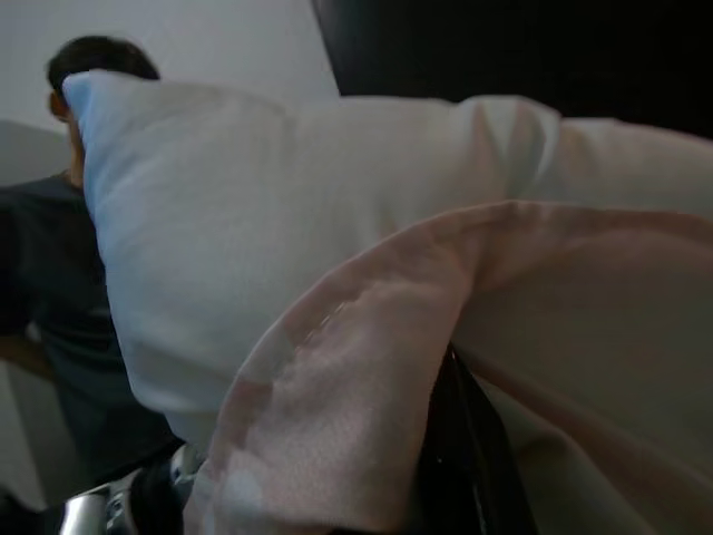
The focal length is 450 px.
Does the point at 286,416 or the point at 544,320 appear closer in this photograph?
the point at 286,416

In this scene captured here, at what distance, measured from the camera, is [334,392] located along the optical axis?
0.07m

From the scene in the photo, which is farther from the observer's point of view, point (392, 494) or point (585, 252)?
point (585, 252)

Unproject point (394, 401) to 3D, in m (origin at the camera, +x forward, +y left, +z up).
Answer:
(0.069, -0.006, -0.021)

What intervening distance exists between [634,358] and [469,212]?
0.06 m

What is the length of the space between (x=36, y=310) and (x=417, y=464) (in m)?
1.03

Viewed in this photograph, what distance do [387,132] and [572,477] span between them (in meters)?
0.09

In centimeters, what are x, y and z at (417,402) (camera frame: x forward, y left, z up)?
(7.2, -1.0, -2.2)

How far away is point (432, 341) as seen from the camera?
0.08 m

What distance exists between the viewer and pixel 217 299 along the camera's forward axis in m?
0.09

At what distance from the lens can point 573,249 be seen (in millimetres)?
110

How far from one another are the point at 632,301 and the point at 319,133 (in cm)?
8.9

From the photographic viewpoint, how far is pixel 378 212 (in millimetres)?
102

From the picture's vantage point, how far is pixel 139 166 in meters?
0.12

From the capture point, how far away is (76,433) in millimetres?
899

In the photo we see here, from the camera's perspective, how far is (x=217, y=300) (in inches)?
3.71

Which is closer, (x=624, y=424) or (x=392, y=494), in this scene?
(x=392, y=494)

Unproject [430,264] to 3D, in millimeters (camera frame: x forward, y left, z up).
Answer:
(89, -15, -1)

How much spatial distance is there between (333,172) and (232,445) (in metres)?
0.06

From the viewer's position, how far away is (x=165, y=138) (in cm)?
12.0

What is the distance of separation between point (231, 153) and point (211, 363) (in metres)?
0.05
